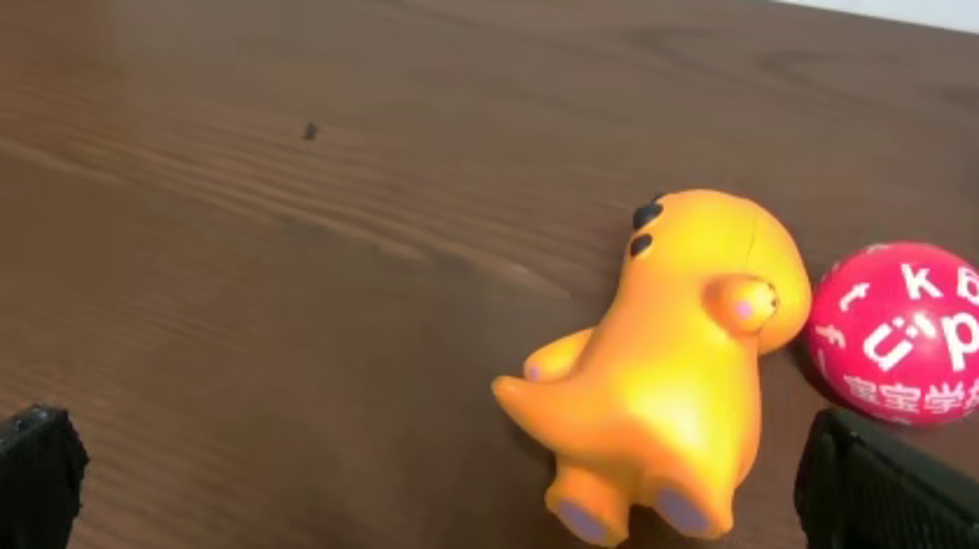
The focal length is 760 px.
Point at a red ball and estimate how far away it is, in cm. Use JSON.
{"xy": [910, 332], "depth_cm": 24.6}
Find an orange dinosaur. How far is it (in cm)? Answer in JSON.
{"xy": [667, 372], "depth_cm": 21.5}
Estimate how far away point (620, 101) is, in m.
0.447
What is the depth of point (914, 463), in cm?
7.8
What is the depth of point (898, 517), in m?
0.078
